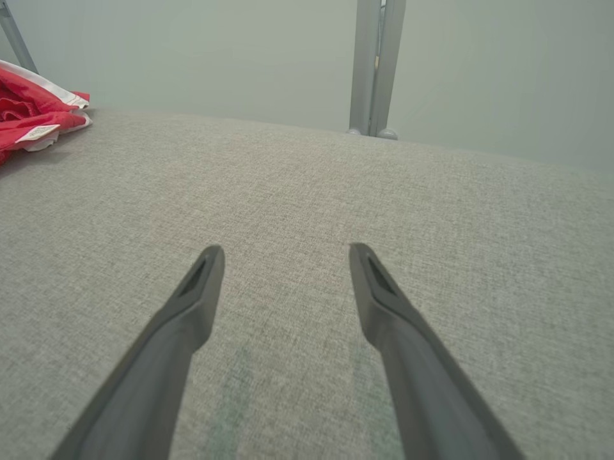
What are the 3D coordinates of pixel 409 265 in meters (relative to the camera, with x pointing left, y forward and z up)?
(-0.052, 0.168, -0.018)

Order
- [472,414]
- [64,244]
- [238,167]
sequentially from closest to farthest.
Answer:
[472,414]
[64,244]
[238,167]

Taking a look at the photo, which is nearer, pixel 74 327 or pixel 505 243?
pixel 74 327

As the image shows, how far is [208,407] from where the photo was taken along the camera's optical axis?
0.114 m

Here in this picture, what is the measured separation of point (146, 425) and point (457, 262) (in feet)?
0.523

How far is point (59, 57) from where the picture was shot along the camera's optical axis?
80.0 centimetres

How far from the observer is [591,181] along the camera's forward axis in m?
0.245

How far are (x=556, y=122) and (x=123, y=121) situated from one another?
62.8 centimetres

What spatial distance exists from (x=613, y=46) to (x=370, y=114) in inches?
13.41

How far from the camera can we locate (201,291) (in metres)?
0.083

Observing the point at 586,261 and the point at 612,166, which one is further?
the point at 612,166

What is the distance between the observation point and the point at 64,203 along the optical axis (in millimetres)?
213

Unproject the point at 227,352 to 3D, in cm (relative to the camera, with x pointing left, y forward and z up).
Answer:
(3.3, 12.9, -5.2)

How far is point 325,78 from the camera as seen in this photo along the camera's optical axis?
596 mm

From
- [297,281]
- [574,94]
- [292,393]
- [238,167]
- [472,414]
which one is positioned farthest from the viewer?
[574,94]

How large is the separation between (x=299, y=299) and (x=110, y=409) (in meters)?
0.103

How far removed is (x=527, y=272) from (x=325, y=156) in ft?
0.530

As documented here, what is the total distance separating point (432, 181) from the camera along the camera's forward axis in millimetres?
236

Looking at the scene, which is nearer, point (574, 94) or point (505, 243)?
point (505, 243)

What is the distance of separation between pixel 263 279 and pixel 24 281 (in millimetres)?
134

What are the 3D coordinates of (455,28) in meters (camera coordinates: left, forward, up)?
(-0.223, 0.491, 0.304)

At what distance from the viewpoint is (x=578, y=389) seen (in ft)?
0.403

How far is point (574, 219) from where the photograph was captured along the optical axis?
20.4 cm
